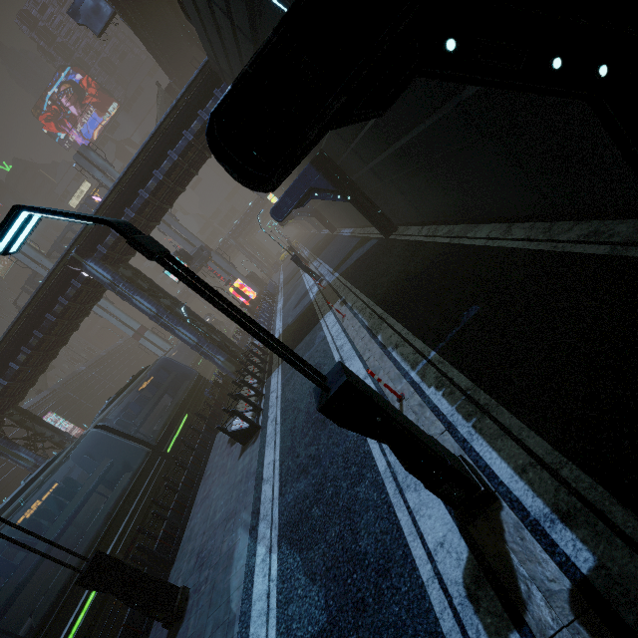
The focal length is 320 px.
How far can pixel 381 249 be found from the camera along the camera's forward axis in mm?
14875

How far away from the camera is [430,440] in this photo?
12.7 ft

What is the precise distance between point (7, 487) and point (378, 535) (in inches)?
1657

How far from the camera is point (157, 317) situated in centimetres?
1959

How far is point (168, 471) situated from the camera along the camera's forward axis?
14281 millimetres

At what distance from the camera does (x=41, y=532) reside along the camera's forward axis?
434 inches

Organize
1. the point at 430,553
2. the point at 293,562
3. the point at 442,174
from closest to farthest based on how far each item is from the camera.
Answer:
the point at 430,553 < the point at 293,562 < the point at 442,174

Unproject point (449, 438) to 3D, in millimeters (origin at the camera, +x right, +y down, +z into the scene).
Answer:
(2010, 1841, 4930)

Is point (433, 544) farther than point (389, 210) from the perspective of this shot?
No

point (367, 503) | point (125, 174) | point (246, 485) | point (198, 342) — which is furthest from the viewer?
point (198, 342)

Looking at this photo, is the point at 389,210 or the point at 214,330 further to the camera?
the point at 214,330

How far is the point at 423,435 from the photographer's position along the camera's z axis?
379 cm

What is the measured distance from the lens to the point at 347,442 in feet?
22.9

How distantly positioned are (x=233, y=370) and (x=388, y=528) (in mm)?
17708

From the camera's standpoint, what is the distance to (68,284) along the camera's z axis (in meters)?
18.8

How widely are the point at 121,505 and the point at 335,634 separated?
10685mm

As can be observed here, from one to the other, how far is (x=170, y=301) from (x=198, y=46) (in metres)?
26.0

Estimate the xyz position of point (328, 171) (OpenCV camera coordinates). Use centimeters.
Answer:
(42, -645, 1399)

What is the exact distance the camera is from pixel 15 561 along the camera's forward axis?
45.3 ft

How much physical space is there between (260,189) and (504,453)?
14.2ft

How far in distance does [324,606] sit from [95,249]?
20617 mm

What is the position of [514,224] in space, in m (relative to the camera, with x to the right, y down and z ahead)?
(4.58, -2.20, 7.46)
